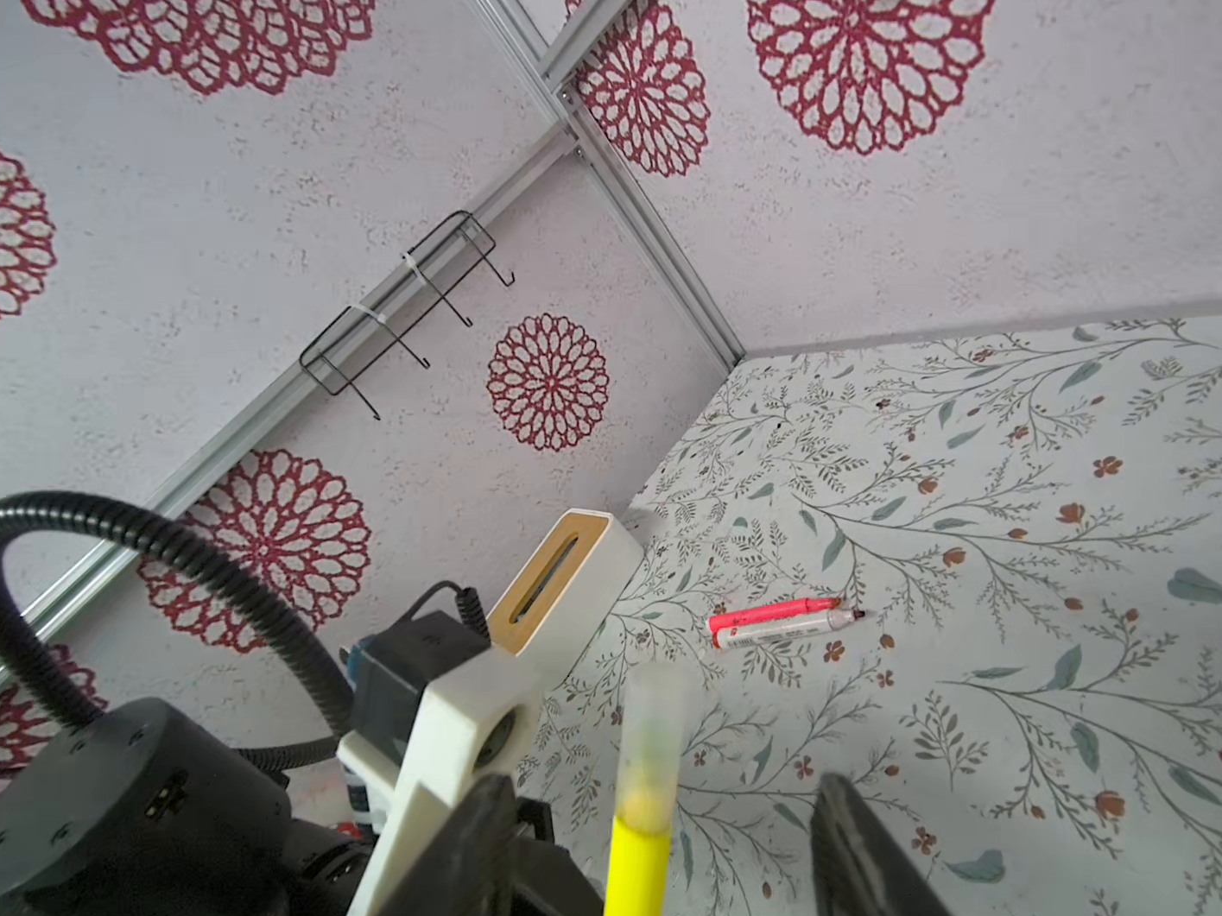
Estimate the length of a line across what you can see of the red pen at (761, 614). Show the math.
Physical size ≈ 11.1 cm
Opposite edges: (709, 626), (836, 598)
Size in pixels = √((836 − 709)² + (626 − 598)²) = 130 px
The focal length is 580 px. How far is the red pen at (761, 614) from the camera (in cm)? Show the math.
Distance from the camera = focal length × physical size / size in pixels = 580 × 11.1 / 130 = 49.5 cm
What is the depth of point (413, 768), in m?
0.16
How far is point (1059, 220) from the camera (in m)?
0.47
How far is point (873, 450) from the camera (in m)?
0.53
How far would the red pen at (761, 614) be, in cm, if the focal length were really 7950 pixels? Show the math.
Distance from the camera = focal length × physical size / size in pixels = 7950 × 11.1 / 130 = 678.8 cm
